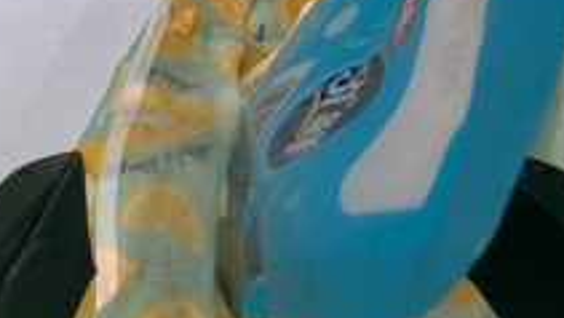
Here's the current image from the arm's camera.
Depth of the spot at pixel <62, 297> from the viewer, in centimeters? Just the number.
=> 8.5
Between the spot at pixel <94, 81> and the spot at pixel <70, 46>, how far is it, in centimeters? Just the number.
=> 2.7
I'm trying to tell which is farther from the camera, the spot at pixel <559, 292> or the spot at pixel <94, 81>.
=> spot at pixel <94, 81>
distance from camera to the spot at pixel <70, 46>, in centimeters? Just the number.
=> 32.4
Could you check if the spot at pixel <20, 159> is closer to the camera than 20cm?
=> no
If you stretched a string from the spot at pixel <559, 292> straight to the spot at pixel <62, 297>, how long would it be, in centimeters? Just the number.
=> 7.1
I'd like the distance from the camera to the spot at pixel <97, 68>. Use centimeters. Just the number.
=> 32.2
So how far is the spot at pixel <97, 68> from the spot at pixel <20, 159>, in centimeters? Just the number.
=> 6.8
